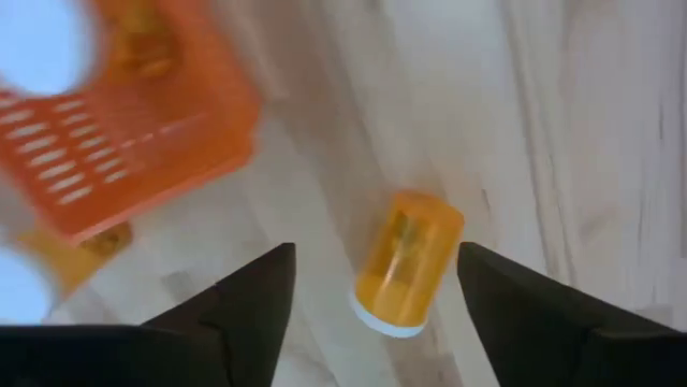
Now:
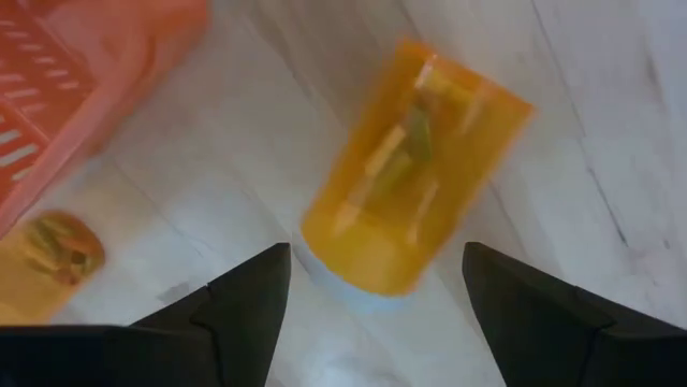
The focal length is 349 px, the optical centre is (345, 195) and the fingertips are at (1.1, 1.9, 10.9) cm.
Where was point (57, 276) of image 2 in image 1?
[95, 248]
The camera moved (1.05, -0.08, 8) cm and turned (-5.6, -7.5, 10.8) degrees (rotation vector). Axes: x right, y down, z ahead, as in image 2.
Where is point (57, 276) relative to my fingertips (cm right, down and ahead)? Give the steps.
Same point in image 1: (95, 248)
Lens distortion: small
Corrected for the turn = (95, 248) rotated by (5.6, 7.5, -10.8) degrees = (171, 249)
Disparity in x = 171 - 57 = 114 px
Pixels from centre = 171 - 345 = -174 px
Depth = (focal length · move right - pixels from centre · move ahead) / disparity = (349 · 1.05 - (-174) · 8) / 114 = (366.45 - (-1392)) / 114 = 1758.45 / 114 = 15.4 cm
Right of the camera ≈ -12.9 cm
Down from the camera ≈ 3.7 cm
From the fingertips = (right, down, depth) - fingertips = (-12.9, 3.7, 15.4) - (1.1, 1.9, 10.9) = (-14.0, 1.8, 4.5) cm
Between the fingers? no
